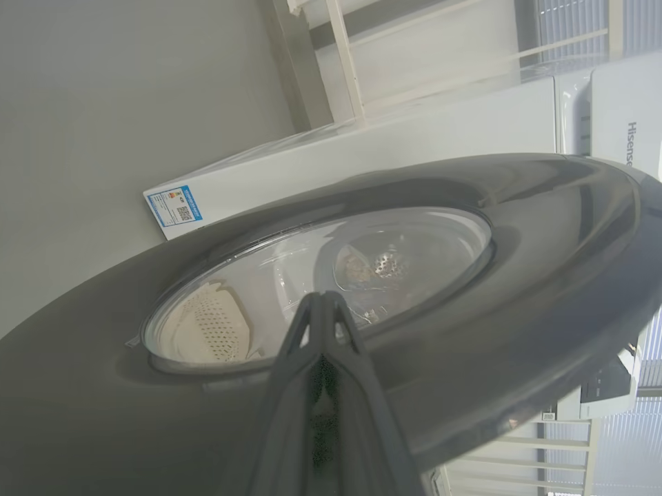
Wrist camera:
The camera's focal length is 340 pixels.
If I'm looking through this camera, how far away is pixel column 83, row 182?
A) 52.7 centimeters
B) 90.7 centimeters
A
Range to pixel column 72, row 48?
A) 75.9 centimeters
B) 53.0 centimeters
B
what is distance of pixel column 219, row 102 to the camera
A) 83.2 centimeters
B) 178.1 centimeters
A
Report the depth value at pixel column 169, row 96.
A) 25.6 centimeters
B) 116.2 centimeters
C) 70.2 centimeters
D) 42.4 centimeters
C
Can you tell how far pixel column 185, row 134 is from the camera?
A) 51.3 centimeters
B) 72.5 centimeters
B
Estimate, in the real 3D scene, the distance from pixel column 169, row 96 to pixel column 83, row 182.
A) 57.3 centimeters
B) 28.7 centimeters
B
